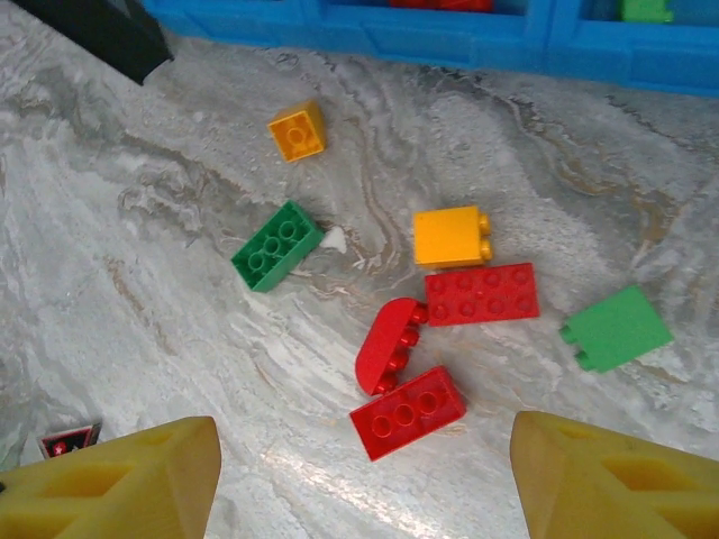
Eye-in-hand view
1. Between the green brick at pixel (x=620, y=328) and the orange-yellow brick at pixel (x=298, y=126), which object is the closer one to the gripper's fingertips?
the green brick
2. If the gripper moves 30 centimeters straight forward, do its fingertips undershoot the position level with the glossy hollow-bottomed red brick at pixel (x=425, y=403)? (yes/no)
no
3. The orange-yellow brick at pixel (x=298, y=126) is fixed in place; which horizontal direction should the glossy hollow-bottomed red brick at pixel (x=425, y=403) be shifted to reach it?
left
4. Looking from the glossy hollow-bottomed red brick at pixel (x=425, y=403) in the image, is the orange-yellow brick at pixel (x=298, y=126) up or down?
up
